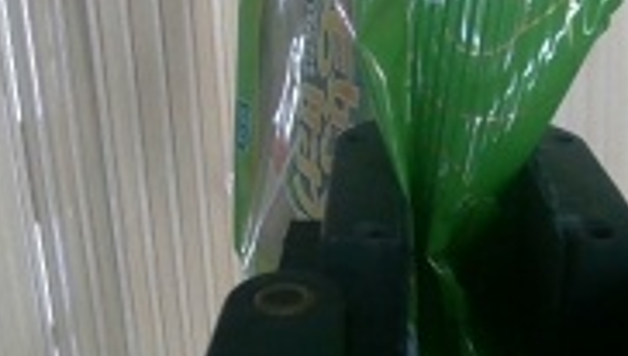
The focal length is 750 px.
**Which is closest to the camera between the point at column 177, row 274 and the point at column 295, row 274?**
The point at column 295, row 274

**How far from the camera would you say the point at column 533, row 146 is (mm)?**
About 88 millimetres

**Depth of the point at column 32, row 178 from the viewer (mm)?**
About 271 millimetres

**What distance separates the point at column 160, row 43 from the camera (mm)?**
About 262 millimetres

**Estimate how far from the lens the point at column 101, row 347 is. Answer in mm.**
About 294 millimetres

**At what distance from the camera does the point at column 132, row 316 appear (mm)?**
About 292 millimetres

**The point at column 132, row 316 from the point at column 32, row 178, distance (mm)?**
About 63 millimetres

